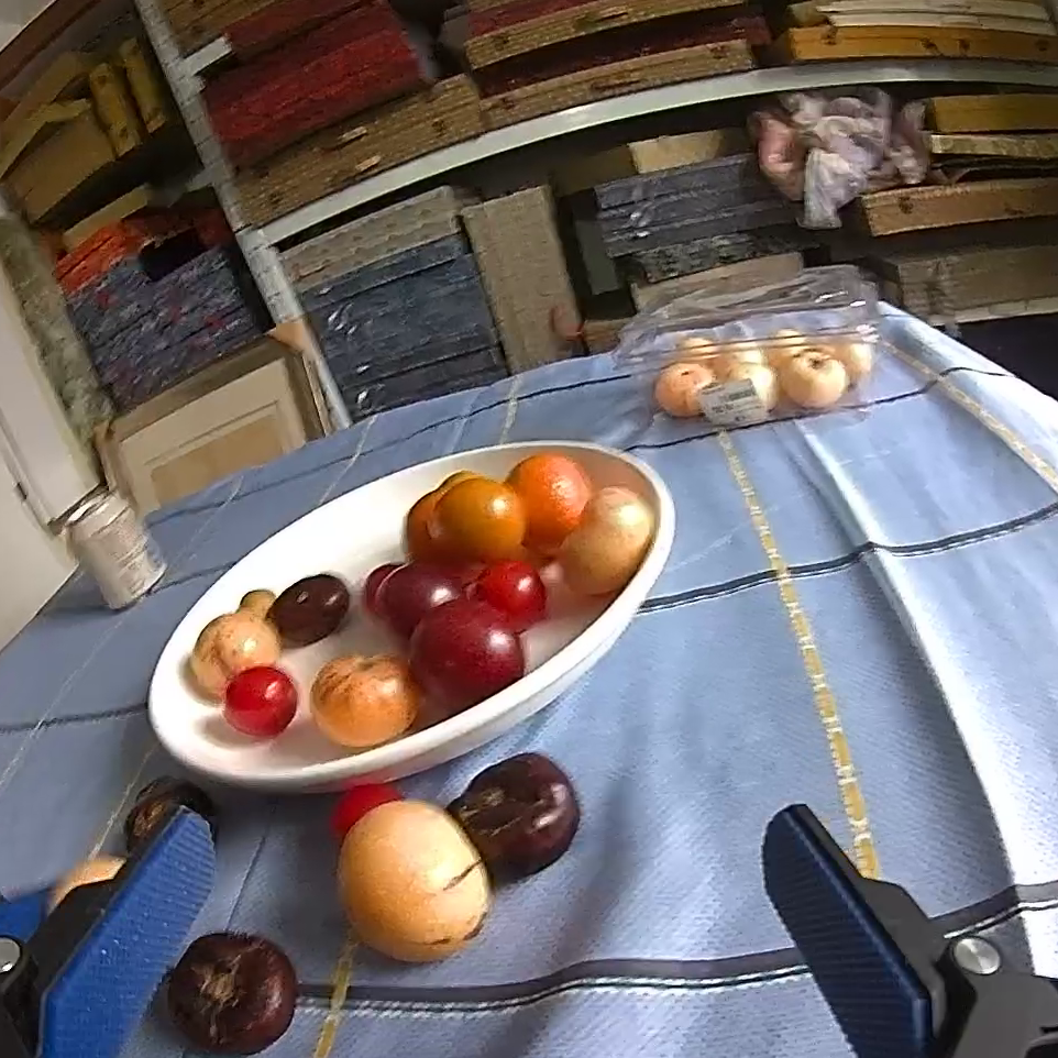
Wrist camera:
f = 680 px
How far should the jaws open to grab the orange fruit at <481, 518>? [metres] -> about 0.040 metres
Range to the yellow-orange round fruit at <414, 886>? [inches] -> about 6.5 inches
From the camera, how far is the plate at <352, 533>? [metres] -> about 0.408 metres
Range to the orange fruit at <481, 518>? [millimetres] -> about 278 millimetres
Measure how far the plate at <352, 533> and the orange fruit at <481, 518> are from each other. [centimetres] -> about 15.3 centimetres
